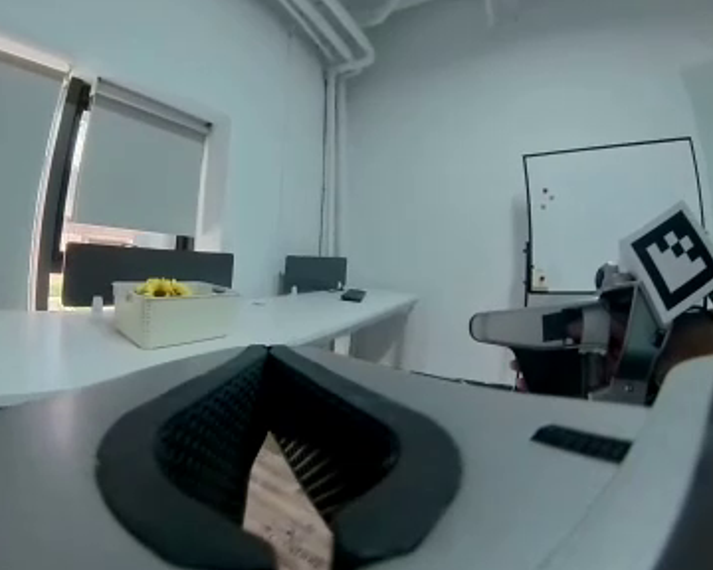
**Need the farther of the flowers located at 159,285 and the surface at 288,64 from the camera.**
surface at 288,64

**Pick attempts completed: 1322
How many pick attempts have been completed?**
1322 pick attempts

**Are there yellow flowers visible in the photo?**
Yes, yellow flowers are visible at the pale box on the table.

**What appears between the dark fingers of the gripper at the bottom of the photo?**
A pointed, wood-coloured piece

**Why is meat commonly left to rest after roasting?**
Resting allows the juices to redistribute, so that fewer are lost when the meat is carved.

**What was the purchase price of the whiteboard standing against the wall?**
The price of the whiteboard cannot be determined from the photo.

